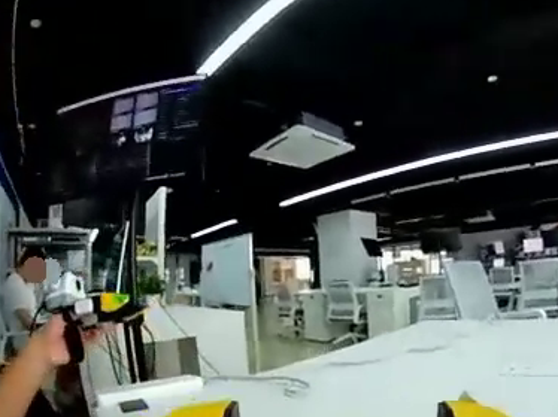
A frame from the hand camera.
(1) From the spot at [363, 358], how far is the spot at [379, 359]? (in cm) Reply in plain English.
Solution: Straight-line distance, the spot at [363, 358] to the spot at [379, 359]: 4 centimetres.
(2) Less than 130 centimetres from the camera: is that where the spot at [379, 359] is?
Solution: Yes.
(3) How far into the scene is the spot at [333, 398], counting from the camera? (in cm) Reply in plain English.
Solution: The range from the camera to the spot at [333, 398] is 45 centimetres.
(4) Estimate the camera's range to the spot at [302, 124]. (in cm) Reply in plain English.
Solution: The camera is separated from the spot at [302, 124] by 319 centimetres.
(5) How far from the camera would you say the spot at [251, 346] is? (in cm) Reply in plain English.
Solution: The camera sees the spot at [251, 346] at a depth of 243 centimetres.
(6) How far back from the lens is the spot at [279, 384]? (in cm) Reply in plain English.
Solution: The depth of the spot at [279, 384] is 54 centimetres.
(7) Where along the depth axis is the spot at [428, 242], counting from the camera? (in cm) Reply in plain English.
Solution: The depth of the spot at [428, 242] is 409 centimetres.
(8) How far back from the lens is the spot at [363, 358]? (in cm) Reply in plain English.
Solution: From the lens, the spot at [363, 358] is about 68 centimetres away.
